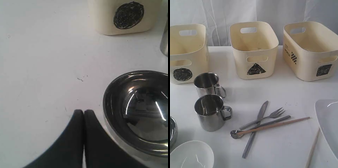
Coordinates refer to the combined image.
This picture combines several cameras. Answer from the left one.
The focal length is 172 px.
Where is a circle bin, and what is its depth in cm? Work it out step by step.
Location: (125, 15)
Endpoints: (91, 17), (156, 17)
Span in the image = 156 - 91 = 65 px
Actual span ~ 15.1 cm
Distance from the camera = focal length * actual span / span in the image = 172 * 15.1 / 65 = 40.0 cm
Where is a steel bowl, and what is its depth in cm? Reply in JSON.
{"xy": [149, 112], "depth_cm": 24.3}
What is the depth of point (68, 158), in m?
0.064
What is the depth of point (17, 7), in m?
0.603
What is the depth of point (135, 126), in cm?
23.6
